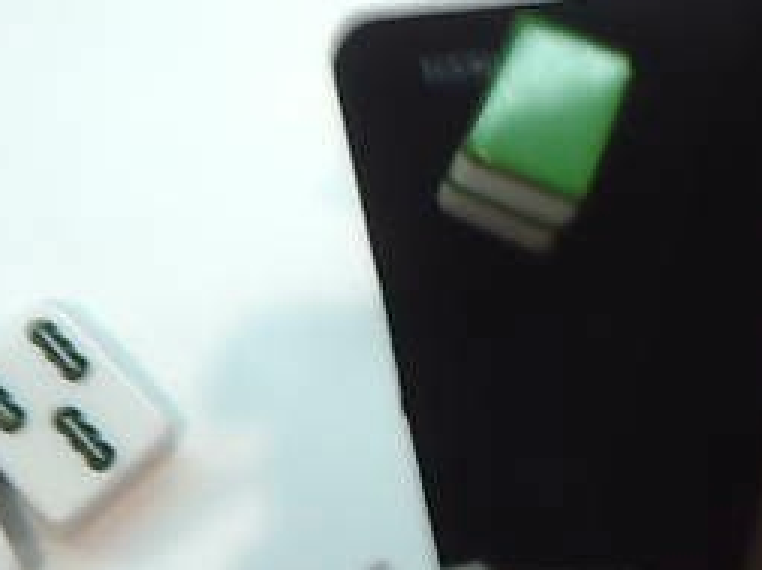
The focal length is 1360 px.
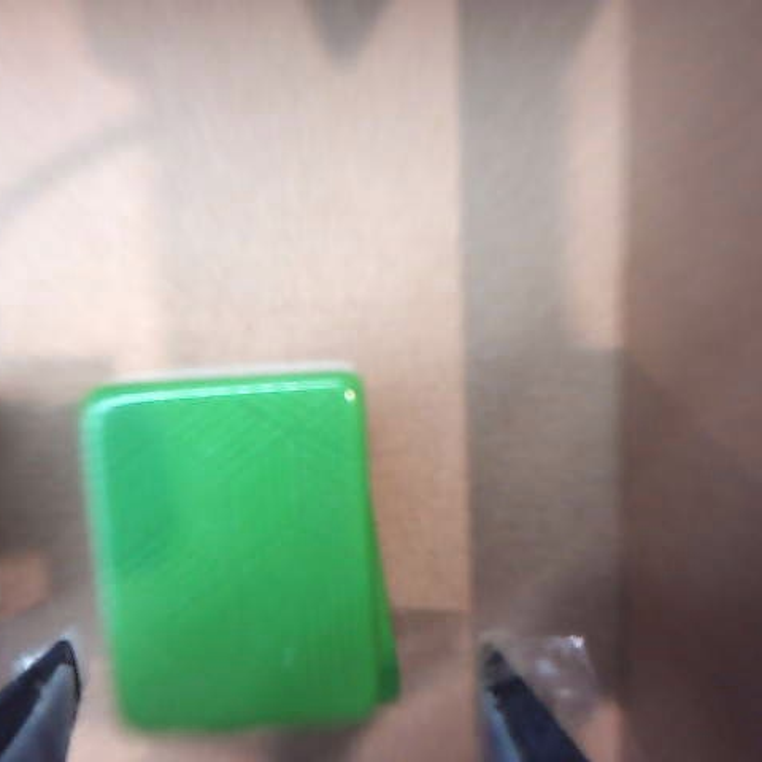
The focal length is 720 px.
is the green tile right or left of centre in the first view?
Right
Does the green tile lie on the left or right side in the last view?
Left
